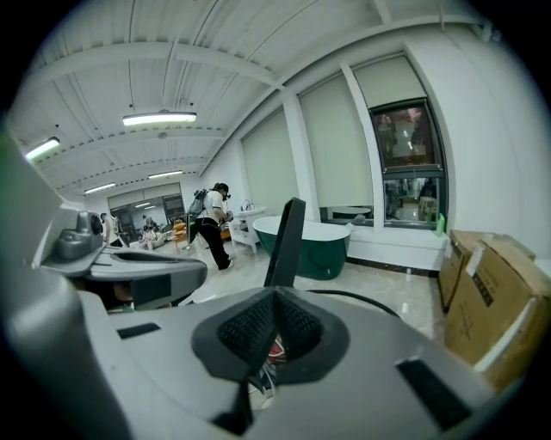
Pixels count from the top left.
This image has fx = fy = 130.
What depth would a depth sensor at the camera report for the point at (x=249, y=223)?
Answer: 2.28 m.
what depth is the point at (x=164, y=189) at
Answer: 4.37 m.
Camera-to-point at (x=287, y=152) range?
Answer: 1.92 m.
distance from camera to the point at (x=232, y=113)?
Answer: 2.07 m.
I'd like the distance from the camera to the point at (x=316, y=179).
Answer: 1.79 m.
How far from the camera would you say the point at (x=204, y=136) is?
Answer: 2.39 m.
Estimate depth: the point at (x=240, y=195).
Answer: 3.03 m.
